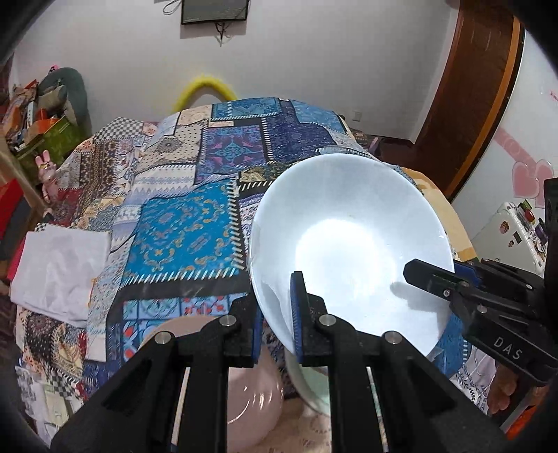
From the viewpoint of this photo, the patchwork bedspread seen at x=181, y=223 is 33.6 centimetres away.
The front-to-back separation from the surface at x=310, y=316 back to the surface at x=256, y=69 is 108.8 centimetres.
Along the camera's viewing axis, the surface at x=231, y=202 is 37.4 centimetres out.
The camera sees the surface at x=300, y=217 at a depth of 14.5 centimetres.
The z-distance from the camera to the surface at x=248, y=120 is 68.2 centimetres.
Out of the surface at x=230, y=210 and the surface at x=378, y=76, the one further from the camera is the surface at x=378, y=76.
